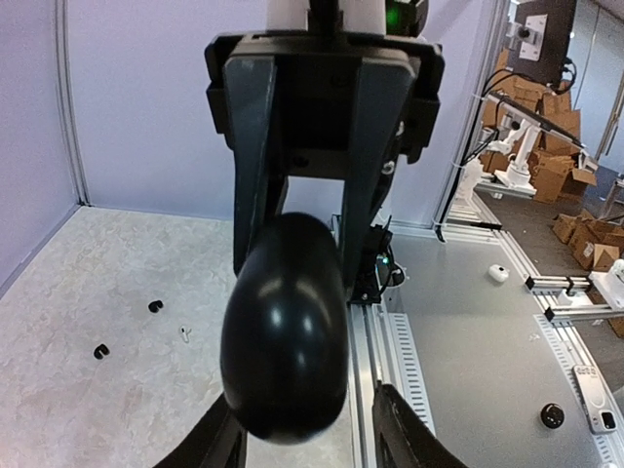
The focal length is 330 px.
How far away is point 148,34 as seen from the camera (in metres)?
0.604

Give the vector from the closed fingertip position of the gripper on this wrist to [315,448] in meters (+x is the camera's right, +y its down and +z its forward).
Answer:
(0.008, 0.243, 0.288)

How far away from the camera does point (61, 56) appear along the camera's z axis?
1.949 ft

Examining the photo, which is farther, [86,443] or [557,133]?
[557,133]

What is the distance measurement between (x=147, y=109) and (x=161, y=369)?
590mm

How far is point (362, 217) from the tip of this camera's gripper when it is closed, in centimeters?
5.8

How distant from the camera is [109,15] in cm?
56.6

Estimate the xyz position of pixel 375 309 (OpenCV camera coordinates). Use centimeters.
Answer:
(12.8, 15.4, 61.4)

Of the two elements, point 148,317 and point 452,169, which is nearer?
point 148,317

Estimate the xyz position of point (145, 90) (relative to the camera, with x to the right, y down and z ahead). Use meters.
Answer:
(-0.388, -0.330, 0.678)

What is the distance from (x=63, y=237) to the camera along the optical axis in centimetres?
65.9

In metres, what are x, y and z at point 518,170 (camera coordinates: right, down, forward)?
(0.870, -0.245, 1.181)

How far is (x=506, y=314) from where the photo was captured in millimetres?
629

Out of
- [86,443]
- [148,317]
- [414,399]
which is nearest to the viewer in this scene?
[86,443]

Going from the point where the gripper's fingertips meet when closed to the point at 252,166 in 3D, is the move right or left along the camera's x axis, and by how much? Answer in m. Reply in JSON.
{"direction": "left", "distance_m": 0.018}

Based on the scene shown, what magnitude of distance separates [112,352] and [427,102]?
0.554m

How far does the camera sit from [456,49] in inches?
24.65

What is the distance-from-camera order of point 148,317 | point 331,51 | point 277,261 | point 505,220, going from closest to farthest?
point 277,261 < point 331,51 < point 148,317 < point 505,220

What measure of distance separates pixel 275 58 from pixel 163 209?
2.781 feet

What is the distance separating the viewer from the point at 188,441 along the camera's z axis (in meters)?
0.062

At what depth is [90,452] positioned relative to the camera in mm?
309

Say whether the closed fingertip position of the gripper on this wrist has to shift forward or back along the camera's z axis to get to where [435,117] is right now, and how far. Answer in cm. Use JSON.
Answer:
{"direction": "forward", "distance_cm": 4.1}

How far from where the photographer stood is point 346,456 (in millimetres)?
374

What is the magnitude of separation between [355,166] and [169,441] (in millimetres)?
446

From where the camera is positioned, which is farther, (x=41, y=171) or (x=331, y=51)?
(x=41, y=171)

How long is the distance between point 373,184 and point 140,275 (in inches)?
24.73

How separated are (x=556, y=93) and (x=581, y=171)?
13.724 ft
